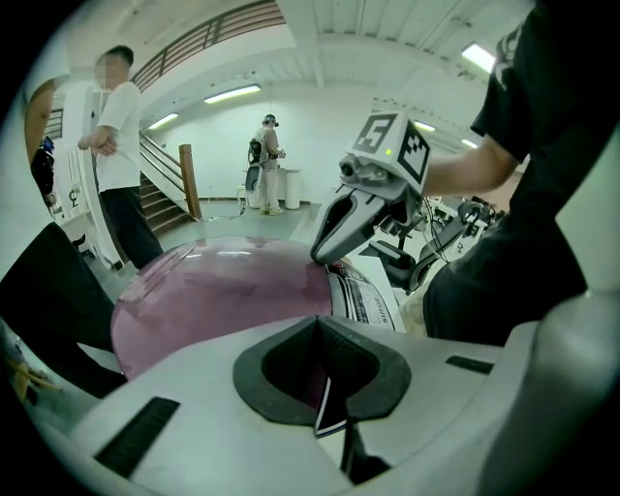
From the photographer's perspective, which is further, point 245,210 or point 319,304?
point 245,210

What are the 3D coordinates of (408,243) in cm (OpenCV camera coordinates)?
(171.3, -3.9, 236.2)

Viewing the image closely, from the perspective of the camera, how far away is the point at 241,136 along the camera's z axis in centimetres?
243.3

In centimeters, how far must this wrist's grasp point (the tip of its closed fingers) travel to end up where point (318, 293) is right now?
3.7

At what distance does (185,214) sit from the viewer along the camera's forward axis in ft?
6.660

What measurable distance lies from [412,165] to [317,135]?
2.997 metres

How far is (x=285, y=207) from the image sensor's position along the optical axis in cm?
285.9

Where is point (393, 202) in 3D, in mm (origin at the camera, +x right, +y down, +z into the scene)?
(91, -49, 150)

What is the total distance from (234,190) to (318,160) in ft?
6.586

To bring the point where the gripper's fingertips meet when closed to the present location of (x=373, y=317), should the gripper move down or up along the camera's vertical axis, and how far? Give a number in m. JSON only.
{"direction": "down", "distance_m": 0.025}

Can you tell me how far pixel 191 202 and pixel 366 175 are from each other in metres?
2.872

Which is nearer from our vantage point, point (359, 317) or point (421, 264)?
point (359, 317)

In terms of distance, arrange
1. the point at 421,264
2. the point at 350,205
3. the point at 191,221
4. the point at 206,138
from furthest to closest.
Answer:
the point at 206,138 > the point at 191,221 > the point at 421,264 > the point at 350,205

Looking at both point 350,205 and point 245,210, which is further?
point 245,210

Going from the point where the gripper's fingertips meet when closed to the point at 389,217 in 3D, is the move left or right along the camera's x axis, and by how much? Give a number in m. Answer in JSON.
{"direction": "right", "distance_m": 0.092}

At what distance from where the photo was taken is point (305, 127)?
2.299 metres

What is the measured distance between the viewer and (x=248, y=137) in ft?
8.025

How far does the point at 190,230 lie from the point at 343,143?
119.32 inches

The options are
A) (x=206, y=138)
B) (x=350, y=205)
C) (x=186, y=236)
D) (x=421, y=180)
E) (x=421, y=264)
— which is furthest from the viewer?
(x=206, y=138)

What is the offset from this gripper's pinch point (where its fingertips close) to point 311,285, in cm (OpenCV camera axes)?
(-1.0, -1.1, 4.2)

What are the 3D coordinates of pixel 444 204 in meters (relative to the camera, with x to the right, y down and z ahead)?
(2.762, -0.866, 2.407)

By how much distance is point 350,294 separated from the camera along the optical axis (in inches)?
6.18

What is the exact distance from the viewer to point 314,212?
2.894 meters

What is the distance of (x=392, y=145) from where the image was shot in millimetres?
113

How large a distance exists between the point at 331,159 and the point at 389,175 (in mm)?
2911

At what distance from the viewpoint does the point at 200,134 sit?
2366 millimetres

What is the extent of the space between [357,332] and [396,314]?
1.310 ft
